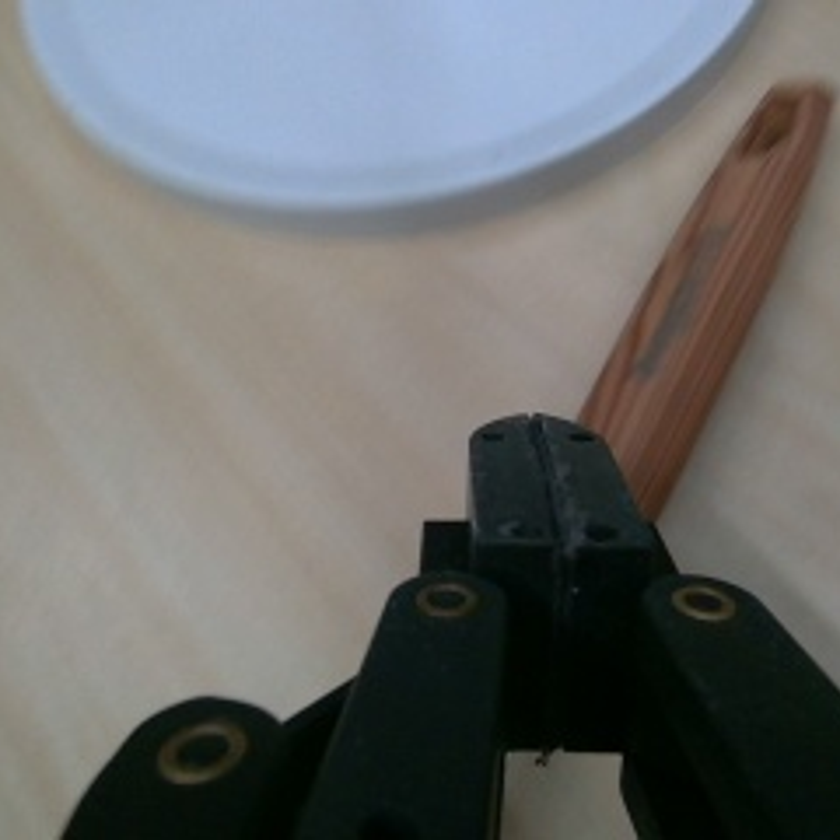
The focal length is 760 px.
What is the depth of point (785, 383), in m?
0.15
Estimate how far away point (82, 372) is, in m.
0.17
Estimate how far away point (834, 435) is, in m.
0.15
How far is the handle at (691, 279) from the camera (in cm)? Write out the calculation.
Actual size ≈ 2.0 cm
Opposite edges: (659, 263), (752, 309)
Apparent size = √((752 − 659)² + (309 − 263)²) = 104 px
Depth = focal length × actual size ÷ apparent size = 760 × 2.0 ÷ 104 = 14.6 cm
